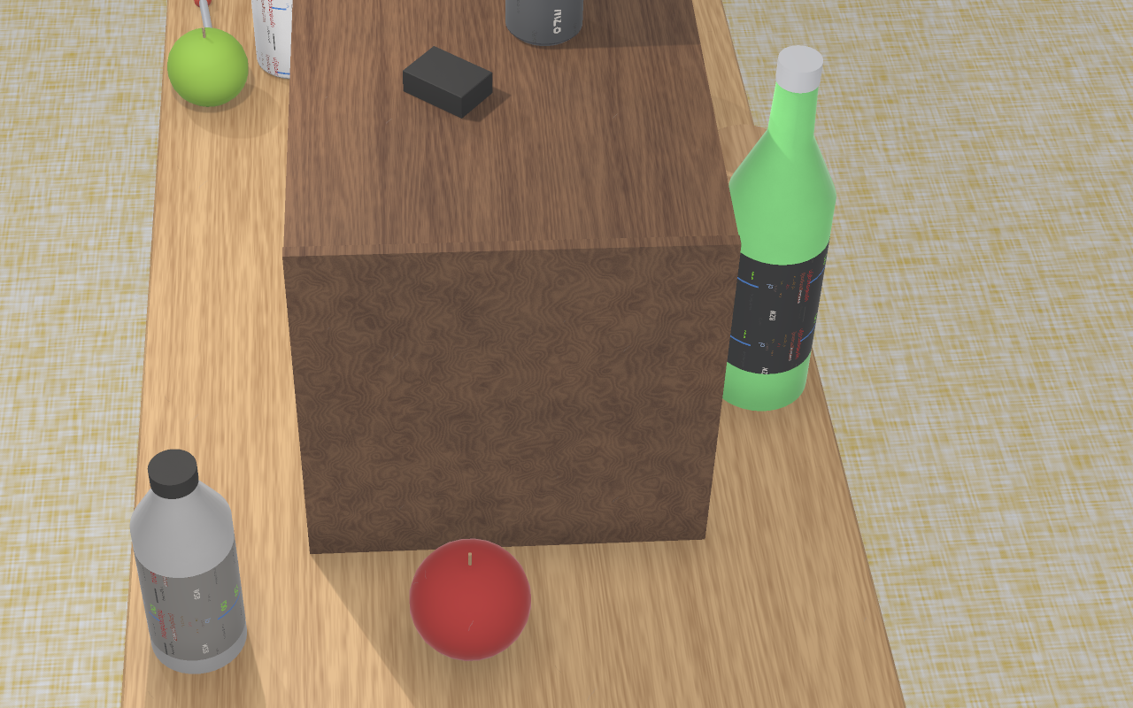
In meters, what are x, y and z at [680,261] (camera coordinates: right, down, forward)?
(0.070, -0.057, 1.251)

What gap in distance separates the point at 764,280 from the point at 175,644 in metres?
0.478

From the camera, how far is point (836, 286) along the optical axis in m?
2.643

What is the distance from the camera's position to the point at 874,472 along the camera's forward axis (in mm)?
2416

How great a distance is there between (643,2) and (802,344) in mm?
279

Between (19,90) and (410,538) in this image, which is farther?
(19,90)

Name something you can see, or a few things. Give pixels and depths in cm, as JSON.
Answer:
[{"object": "block", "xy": [447, 81], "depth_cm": 132.1}]

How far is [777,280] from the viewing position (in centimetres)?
143.9

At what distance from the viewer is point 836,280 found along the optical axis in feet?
8.697

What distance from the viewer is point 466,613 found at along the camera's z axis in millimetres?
1313

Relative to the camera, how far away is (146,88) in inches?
113.81

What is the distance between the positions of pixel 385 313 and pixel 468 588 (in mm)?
191

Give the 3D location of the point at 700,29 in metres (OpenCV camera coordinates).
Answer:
(0.124, -0.300, 1.875)

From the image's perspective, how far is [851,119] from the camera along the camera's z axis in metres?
2.889

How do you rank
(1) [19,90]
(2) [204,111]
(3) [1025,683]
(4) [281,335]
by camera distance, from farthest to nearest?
(1) [19,90], (3) [1025,683], (2) [204,111], (4) [281,335]

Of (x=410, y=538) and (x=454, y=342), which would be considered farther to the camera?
(x=410, y=538)

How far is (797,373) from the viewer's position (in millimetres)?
1520

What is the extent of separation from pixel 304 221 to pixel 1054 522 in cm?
136.6
